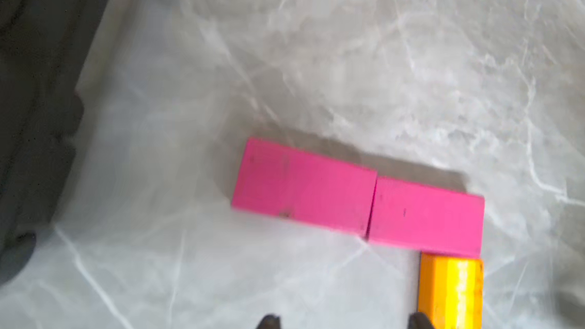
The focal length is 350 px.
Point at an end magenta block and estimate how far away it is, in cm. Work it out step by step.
Pixel: (291, 184)
Endpoints: (239, 172), (372, 201)
Span in the image = √((372 - 239)² + (201 - 172)²) = 136 px
Physical span ≈ 5.9 cm
Distance = focal length · physical span / span in the image = 350 · 5.9 / 136 = 15.2 cm
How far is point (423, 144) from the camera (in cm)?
18.4
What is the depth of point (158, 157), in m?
0.15
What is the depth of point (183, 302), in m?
0.14
